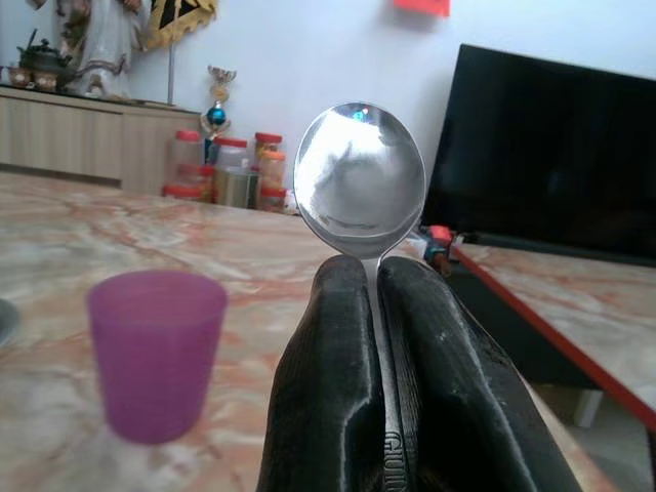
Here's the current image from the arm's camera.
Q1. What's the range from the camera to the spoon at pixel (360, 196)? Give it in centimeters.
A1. Estimated at 12.1 cm.

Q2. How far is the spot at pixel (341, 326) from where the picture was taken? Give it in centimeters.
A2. 6.5 cm.

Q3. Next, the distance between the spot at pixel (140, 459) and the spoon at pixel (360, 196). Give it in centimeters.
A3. I get 19.7 cm.

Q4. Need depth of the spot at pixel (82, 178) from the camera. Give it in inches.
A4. I'd estimate 37.3 in.

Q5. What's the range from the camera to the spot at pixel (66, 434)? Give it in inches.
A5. Its depth is about 9.1 in.

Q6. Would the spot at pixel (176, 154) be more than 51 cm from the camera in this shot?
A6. Yes

